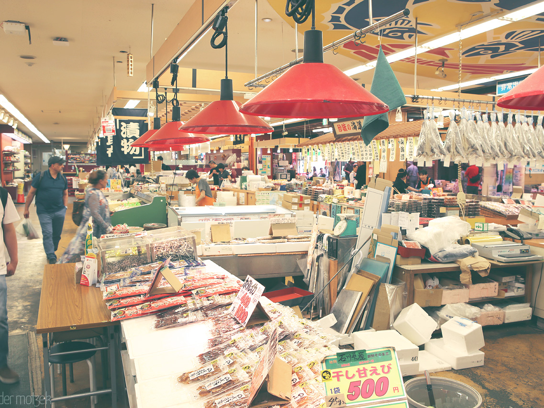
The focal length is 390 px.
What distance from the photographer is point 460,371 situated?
11.3 ft

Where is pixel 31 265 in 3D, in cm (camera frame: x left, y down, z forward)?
(438, 112, 705)

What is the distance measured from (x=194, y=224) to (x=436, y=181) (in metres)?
11.6

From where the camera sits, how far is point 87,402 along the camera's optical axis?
3032 mm

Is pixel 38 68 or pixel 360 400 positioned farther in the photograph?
pixel 38 68

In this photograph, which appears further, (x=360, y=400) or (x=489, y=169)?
(x=489, y=169)

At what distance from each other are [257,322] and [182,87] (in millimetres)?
5376

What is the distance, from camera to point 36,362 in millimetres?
3631

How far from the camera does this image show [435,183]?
13.2 meters

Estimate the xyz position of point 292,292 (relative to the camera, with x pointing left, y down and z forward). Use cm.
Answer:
(-22, 95, 420)

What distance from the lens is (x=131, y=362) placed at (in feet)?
5.90

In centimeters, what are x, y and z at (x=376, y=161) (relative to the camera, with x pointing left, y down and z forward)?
(-265, -107, 991)

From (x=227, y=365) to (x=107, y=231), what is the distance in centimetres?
387

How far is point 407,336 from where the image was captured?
3646mm

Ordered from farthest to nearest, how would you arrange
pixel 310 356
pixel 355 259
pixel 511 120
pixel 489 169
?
pixel 489 169 > pixel 511 120 > pixel 355 259 > pixel 310 356

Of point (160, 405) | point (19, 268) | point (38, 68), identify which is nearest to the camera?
point (160, 405)

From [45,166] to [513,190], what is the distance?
38099 mm

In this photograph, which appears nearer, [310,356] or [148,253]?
[310,356]

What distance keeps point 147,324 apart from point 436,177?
1575cm

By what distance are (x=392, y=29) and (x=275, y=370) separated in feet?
15.1

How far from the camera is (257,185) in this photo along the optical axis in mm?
10075

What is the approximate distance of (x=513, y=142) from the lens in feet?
17.9

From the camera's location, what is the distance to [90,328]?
8.18ft
